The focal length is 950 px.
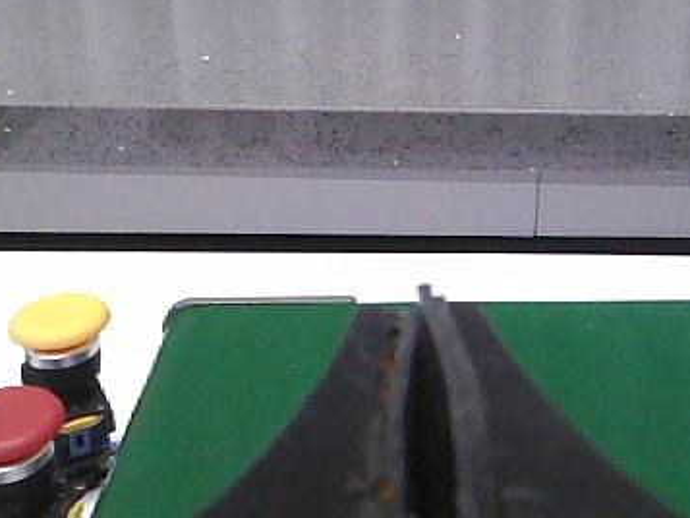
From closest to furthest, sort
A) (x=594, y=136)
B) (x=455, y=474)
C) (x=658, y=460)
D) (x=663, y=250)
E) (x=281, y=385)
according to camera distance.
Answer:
(x=455, y=474) → (x=658, y=460) → (x=281, y=385) → (x=594, y=136) → (x=663, y=250)

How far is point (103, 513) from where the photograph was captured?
304 millimetres

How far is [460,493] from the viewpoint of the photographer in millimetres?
82

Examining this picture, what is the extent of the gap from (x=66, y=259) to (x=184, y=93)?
12.5 centimetres

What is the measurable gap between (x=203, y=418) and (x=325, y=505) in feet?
0.902

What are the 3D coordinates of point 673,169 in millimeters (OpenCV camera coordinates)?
(199, -54, 561)

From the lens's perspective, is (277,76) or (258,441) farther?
(277,76)

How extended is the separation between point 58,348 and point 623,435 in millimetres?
214

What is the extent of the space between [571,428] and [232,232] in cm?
53.0

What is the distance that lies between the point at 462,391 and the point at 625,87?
1.760ft

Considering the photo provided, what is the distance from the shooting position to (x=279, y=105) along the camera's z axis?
1.844 ft

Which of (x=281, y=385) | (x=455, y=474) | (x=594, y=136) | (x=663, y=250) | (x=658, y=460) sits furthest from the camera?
(x=663, y=250)

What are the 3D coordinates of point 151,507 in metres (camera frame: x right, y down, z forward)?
(-0.058, 0.074, 0.305)

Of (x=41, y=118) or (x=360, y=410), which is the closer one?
(x=360, y=410)

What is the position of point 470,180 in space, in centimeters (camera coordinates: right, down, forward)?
(7.7, -4.8, 57.7)

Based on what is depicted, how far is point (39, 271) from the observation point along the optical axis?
0.589 metres

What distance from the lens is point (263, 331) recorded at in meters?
0.390

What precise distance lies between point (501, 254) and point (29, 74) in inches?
12.92

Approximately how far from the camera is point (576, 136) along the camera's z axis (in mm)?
554

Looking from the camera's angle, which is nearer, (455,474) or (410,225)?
(455,474)

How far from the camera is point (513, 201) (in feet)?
1.913

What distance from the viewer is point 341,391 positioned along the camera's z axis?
0.321ft

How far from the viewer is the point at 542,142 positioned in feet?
1.829
